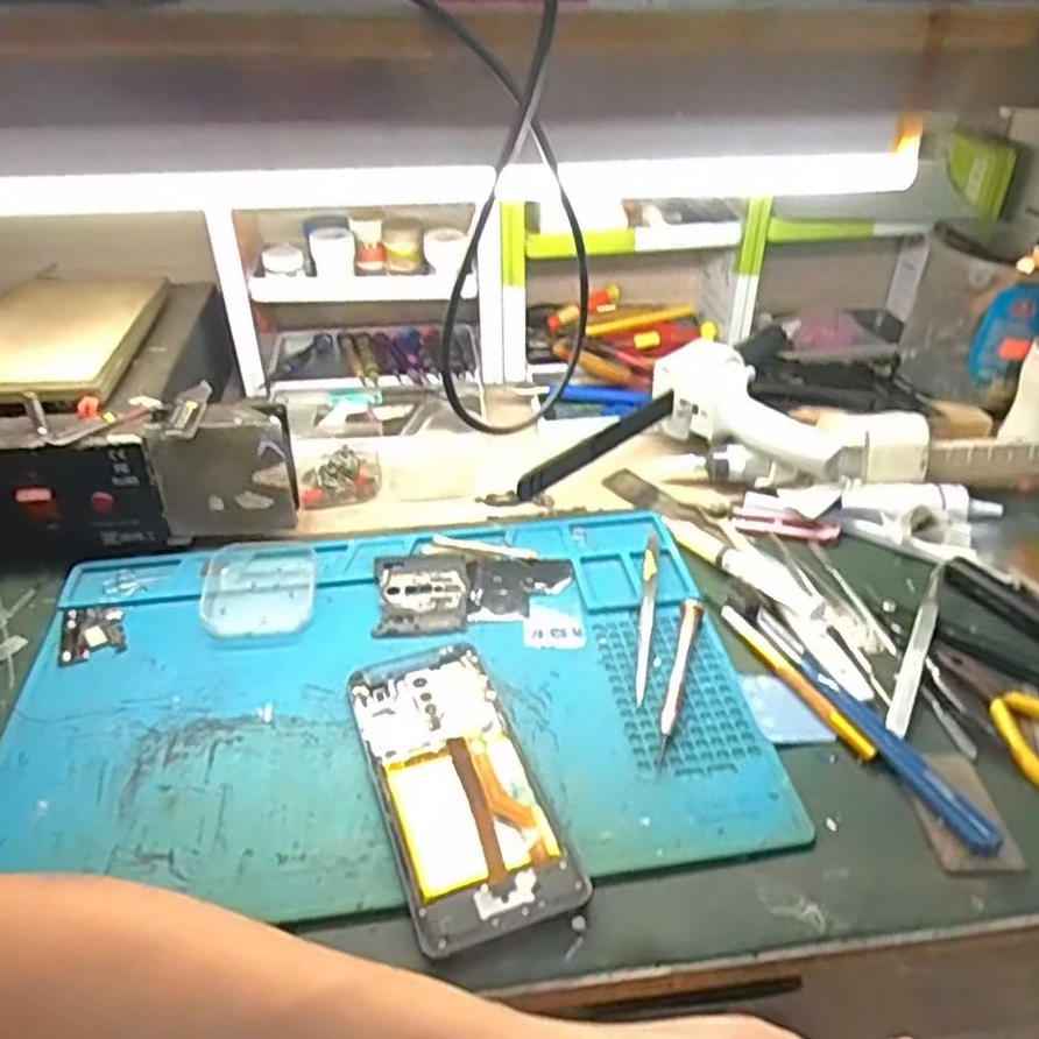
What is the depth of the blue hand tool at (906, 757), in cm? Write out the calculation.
Opposite edges: (801, 657), (997, 853)
Physical size parallel to the image plane ~ 13.7 cm
Apparent size = sqrt((997 - 801)**2 + (853 - 657)**2) = 277 px
Focal length ~ 810 px
Depth = focal length * physical size / apparent size = 810 * 13.7 / 277 = 40.1 cm
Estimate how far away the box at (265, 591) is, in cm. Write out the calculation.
Opposite edges: (200, 592), (315, 591)
Physical size parallel to the image plane ~ 6.9 cm
Apparent size = sqrt((315 - 200)**2 + (592 - 591)**2) = 115 px
Depth = focal length * physical size / apparent size = 810 * 6.9 / 115 = 48.6 cm
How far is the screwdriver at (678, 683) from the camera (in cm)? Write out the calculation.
Opposite edges: (694, 599), (660, 766)
Physical size parallel to the image plane ~ 9.2 cm
Apparent size = sqrt((694 - 660)**2 + (766 - 599)**2) = 170 px
Depth = focal length * physical size / apparent size = 810 * 9.2 / 170 = 43.8 cm
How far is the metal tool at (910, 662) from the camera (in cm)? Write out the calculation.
Opposite edges: (940, 563), (895, 735)
Physical size parallel to the image plane ~ 9.8 cm
Apparent size = sqrt((940 - 895)**2 + (735 - 563)**2) = 178 px
Depth = focal length * physical size / apparent size = 810 * 9.8 / 178 = 44.6 cm
